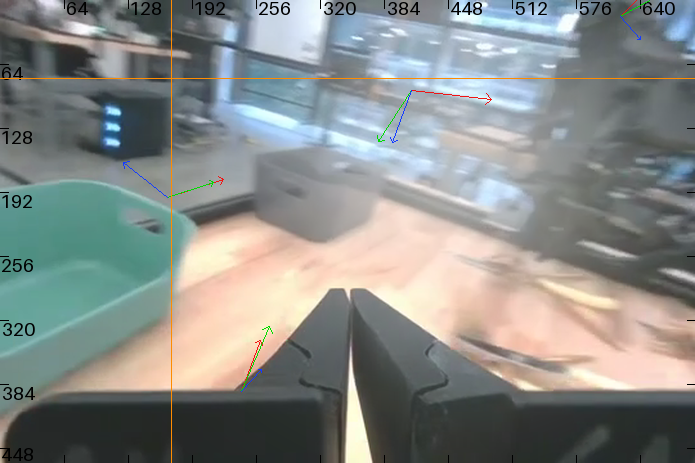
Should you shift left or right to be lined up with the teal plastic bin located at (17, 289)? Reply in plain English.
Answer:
It's left for the teal plastic bin located at (17, 289).
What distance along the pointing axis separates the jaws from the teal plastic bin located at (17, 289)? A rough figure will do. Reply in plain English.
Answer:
20 cm along the approach axis.
